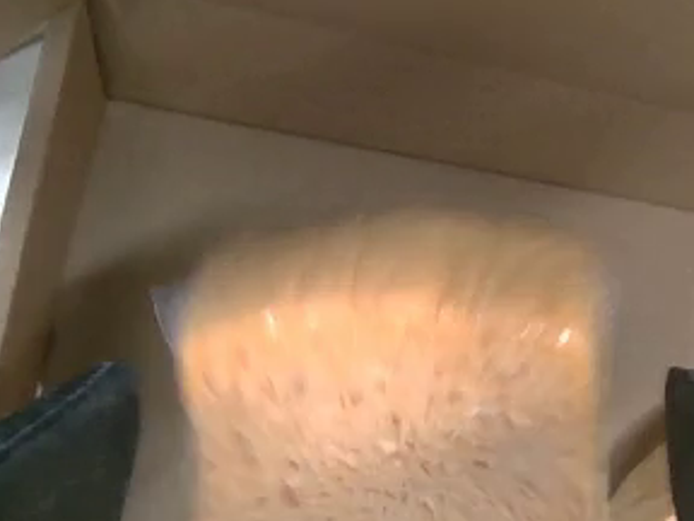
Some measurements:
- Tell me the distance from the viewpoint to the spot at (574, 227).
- 29.3 centimeters
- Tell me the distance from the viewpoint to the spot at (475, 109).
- 23.8 centimeters
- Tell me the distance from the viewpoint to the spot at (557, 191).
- 29.3 centimeters
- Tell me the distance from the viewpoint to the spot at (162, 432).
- 26.5 centimeters
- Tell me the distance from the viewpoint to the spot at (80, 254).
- 26.9 centimeters
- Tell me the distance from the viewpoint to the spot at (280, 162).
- 28.1 centimeters
